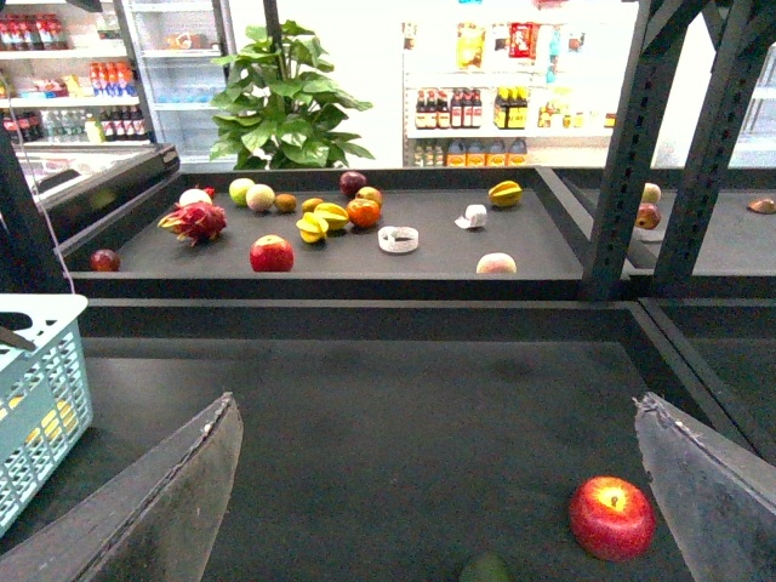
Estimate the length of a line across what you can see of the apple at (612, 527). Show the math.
True size ≈ 8.1 cm
Endpoints: (612, 477), (612, 560)
Size in the image = 560 − 477 = 83 px
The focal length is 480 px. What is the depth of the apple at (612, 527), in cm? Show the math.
Depth = focal length × true size ÷ size in the image = 480 × 8.1 ÷ 83 = 46.8 cm
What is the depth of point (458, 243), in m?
1.184
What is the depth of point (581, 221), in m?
1.138
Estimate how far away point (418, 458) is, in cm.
62.3
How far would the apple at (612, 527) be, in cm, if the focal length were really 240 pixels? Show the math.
Depth = focal length × true size ÷ size in the image = 240 × 8.1 ÷ 83 = 23.4 cm
